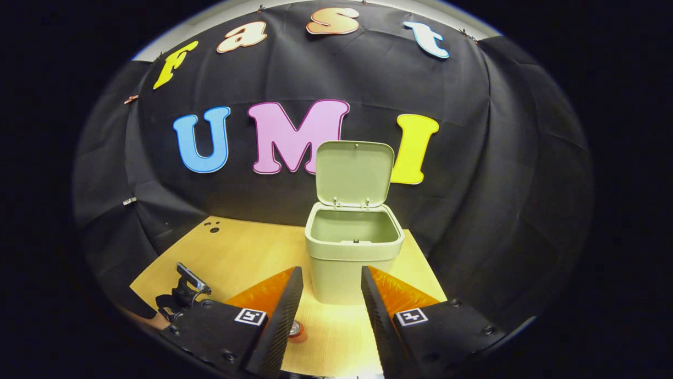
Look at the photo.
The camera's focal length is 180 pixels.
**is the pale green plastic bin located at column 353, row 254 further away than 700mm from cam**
no

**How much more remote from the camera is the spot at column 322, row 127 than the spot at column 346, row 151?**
roughly 139mm

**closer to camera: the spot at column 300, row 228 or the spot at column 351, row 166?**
the spot at column 351, row 166

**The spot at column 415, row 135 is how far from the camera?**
roughly 538mm

